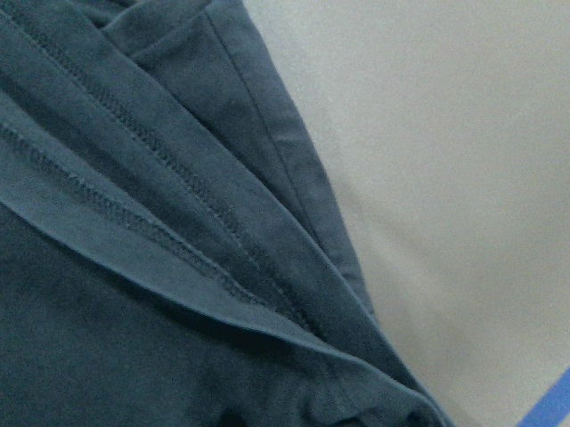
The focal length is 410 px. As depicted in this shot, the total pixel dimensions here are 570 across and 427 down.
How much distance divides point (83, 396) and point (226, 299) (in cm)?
6.0

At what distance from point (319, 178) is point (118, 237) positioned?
0.076 meters

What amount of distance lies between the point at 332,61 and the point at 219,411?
137mm

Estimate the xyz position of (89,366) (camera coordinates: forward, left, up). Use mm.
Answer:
(145, 70, -55)

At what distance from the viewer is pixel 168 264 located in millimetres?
147

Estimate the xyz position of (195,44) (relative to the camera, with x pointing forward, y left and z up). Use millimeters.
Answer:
(156, 34, 64)

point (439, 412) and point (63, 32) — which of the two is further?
point (63, 32)

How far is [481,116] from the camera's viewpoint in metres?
0.158

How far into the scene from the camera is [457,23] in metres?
0.163

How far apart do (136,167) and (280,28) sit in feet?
0.258

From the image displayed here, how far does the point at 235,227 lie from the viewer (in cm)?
14.8

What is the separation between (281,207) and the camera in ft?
0.491

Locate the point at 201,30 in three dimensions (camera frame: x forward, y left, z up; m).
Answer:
(0.155, 0.032, 0.069)

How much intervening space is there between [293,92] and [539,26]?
10.1cm

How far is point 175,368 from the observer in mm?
146

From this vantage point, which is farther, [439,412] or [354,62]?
[354,62]

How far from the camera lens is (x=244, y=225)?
148 mm

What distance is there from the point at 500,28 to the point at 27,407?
226mm

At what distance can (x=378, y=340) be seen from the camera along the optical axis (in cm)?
14.2

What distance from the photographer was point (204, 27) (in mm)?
155
